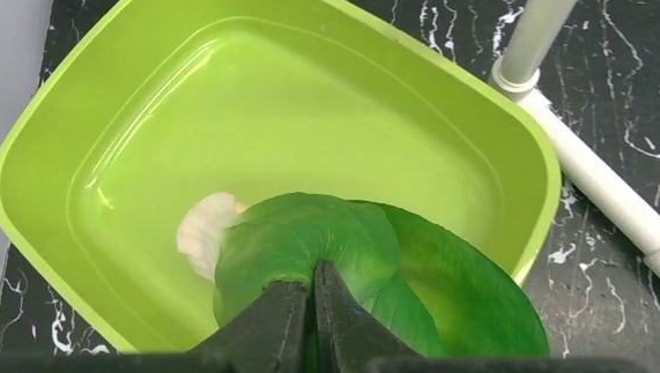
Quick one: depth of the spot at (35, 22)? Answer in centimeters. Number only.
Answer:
50.6
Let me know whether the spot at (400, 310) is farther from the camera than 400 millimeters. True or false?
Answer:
false
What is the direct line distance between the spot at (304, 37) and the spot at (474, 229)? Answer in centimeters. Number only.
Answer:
20.8
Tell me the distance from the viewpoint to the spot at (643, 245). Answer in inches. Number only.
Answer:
13.8
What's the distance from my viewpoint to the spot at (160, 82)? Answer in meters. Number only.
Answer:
0.447
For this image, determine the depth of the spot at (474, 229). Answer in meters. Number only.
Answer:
0.380
